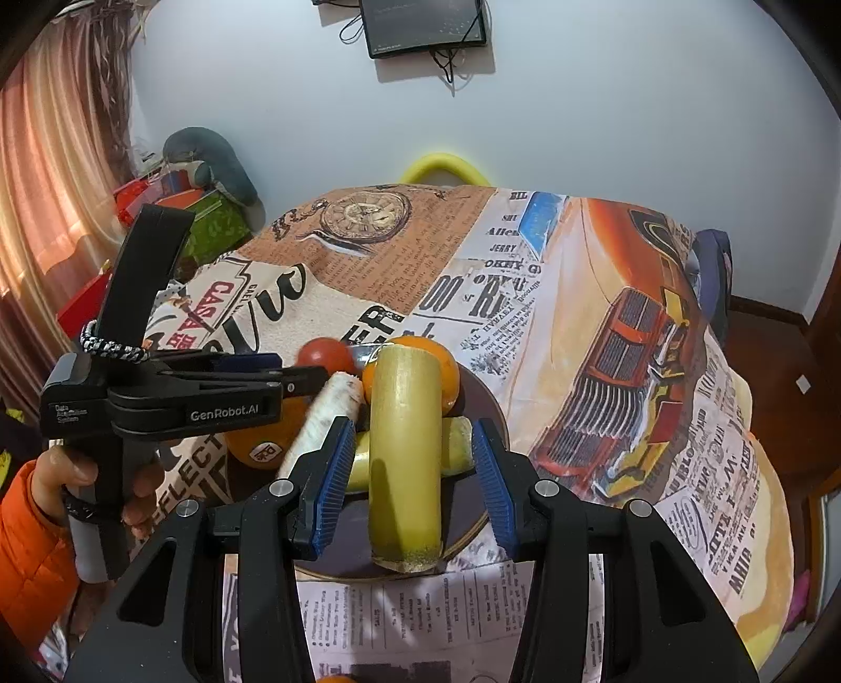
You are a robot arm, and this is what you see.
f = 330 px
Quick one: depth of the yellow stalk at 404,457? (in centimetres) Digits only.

15

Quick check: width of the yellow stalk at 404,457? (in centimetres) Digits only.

4

